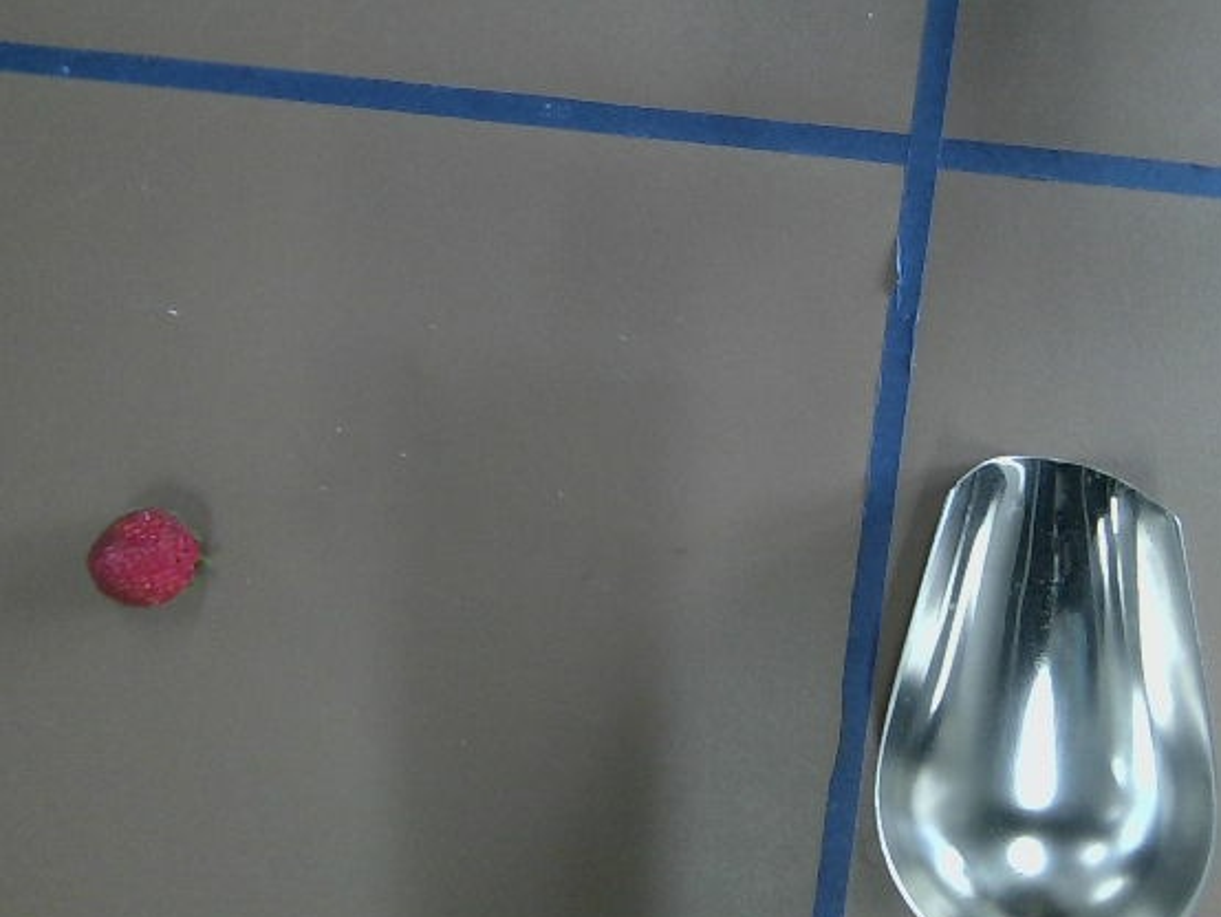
Input: Grasp planning: width of the strawberry seen at column 144, row 554?
Output: 30 mm
Input: What's the depth to the strawberry seen at column 144, row 554?
Output: 318 mm
Input: How far is the metal scoop seen at column 1050, row 706 from where the picture was taken?
Output: 311 mm
Input: Estimate the distance that separates the metal scoop seen at column 1050, row 706 and the strawberry seen at column 144, row 554.
Output: 284 mm
